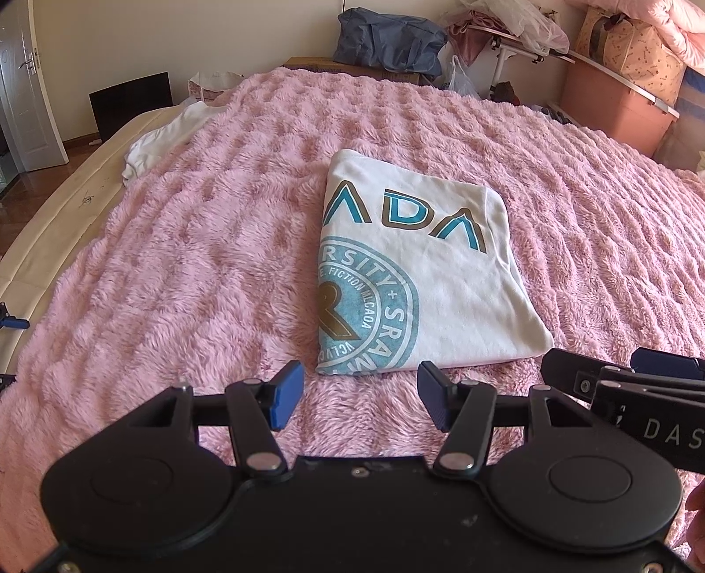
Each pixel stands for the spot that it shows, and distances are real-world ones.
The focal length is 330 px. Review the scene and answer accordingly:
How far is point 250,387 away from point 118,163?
87.6 centimetres

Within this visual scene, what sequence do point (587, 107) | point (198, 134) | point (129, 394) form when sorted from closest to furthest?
point (129, 394) < point (198, 134) < point (587, 107)

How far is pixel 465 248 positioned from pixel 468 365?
14.2 cm

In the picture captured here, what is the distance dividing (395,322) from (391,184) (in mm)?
232

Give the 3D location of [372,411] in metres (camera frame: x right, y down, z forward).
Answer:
(0.009, 0.114, 0.287)

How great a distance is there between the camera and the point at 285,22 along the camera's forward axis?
129.9 centimetres

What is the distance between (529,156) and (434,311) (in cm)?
47.4

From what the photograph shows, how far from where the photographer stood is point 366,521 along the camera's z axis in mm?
46

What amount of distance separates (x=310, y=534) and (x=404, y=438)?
253mm

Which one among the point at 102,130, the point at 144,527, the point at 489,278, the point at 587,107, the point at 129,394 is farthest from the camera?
the point at 102,130

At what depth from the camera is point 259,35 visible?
1.339m

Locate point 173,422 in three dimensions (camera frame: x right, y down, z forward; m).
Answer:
(-0.047, 0.034, 0.067)

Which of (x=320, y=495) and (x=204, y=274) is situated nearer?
(x=320, y=495)

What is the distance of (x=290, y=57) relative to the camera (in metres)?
1.449

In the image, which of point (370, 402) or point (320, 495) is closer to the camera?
point (320, 495)

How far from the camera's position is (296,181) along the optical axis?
1.564 feet

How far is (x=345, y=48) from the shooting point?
127.7 cm

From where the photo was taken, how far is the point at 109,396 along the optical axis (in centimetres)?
24.5

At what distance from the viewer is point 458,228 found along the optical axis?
1.309 feet

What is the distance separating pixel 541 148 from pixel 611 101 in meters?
0.917

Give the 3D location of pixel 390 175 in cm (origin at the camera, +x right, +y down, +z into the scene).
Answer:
(4.2, -16.9, 48.0)

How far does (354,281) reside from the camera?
350mm
